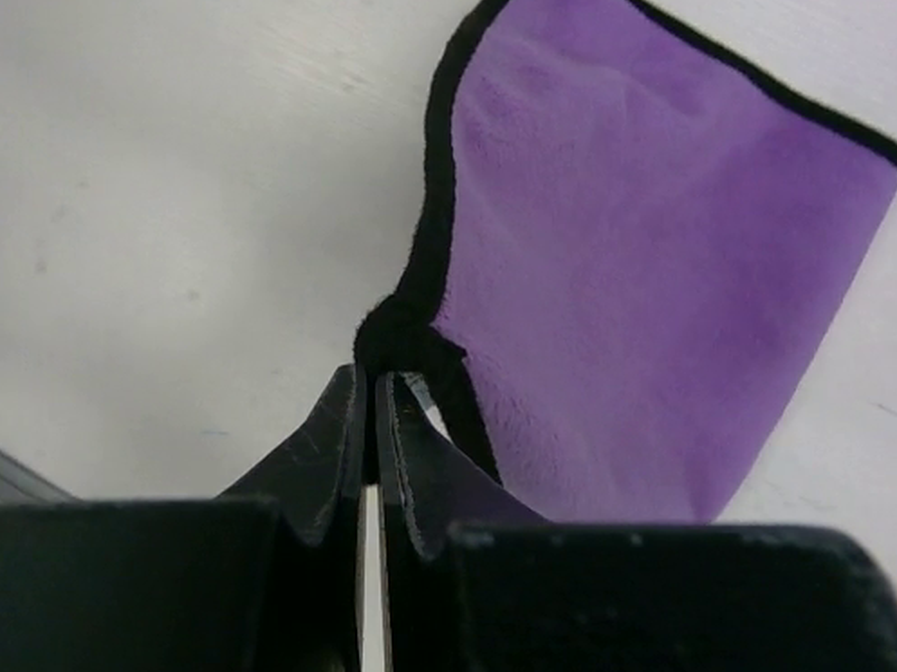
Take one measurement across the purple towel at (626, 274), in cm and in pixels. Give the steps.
Real span ≈ 22.0 cm
Edge pixels: (425, 159), (802, 375)
Apparent span = √((802 − 425)² + (375 − 159)²) = 434 px
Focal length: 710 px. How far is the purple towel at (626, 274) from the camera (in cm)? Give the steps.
Distance from the camera = focal length × real span ÷ apparent span = 710 × 22.0 ÷ 434 = 36.0 cm
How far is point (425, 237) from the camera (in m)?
0.375
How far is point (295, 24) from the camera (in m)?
0.381
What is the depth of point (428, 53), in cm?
37.1
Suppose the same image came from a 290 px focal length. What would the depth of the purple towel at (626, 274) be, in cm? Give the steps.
Distance from the camera = focal length × real span ÷ apparent span = 290 × 22.0 ÷ 434 = 14.7 cm
